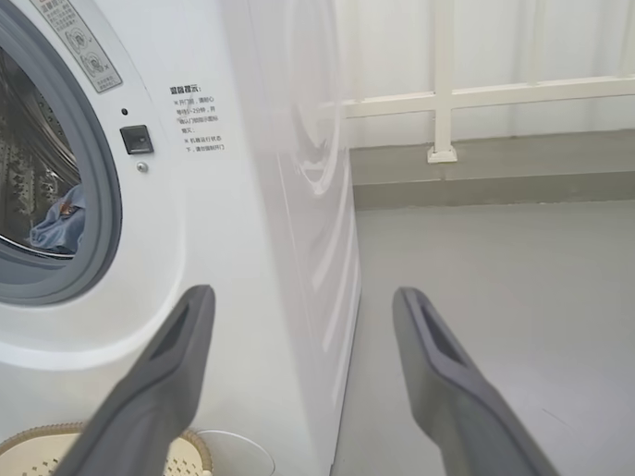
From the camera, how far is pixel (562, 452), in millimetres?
The camera is 552 millimetres from pixel (562, 452).
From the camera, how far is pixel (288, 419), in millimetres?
That's 449 millimetres.
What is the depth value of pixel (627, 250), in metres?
Maybe 0.879 metres.
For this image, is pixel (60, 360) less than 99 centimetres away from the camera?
Yes.
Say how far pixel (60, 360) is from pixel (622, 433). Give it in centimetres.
Approximately 66.4 centimetres.
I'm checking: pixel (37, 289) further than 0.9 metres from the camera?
No.
